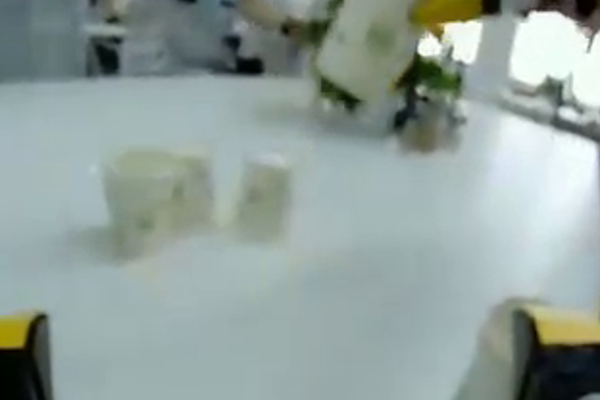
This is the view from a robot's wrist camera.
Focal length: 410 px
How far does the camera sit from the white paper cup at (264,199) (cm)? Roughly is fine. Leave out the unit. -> 39
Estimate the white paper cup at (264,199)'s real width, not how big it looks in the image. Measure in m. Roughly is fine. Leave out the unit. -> 0.05
